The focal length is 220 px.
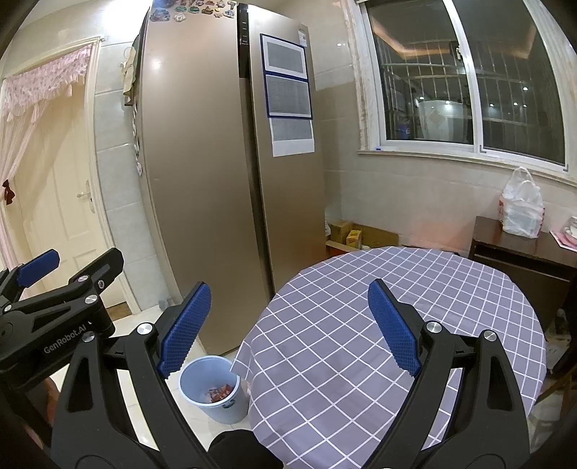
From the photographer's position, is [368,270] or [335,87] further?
[335,87]

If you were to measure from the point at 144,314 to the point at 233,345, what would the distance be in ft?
2.705

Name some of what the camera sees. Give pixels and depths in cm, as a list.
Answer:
- checked bench (337, 337): 30.2 cm

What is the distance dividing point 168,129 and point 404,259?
83.4 cm

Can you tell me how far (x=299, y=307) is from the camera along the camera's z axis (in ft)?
1.252

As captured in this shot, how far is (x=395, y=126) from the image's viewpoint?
129.3cm

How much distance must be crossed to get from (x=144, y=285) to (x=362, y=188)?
67.19 inches

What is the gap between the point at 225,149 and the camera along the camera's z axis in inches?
31.80

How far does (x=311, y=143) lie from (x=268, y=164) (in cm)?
30.6

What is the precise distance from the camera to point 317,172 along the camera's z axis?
3.868 ft

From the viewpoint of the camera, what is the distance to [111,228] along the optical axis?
1112 mm

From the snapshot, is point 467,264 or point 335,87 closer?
point 467,264

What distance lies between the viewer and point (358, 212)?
5.051 ft

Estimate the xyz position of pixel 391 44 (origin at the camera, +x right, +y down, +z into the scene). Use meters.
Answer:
(0.709, -1.241, 1.058)

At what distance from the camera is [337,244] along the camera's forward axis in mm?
1454

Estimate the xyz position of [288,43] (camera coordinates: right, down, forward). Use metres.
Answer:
(-0.008, -0.915, 0.864)

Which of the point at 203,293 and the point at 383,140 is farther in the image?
the point at 383,140

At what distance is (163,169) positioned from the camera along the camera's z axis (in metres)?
0.670
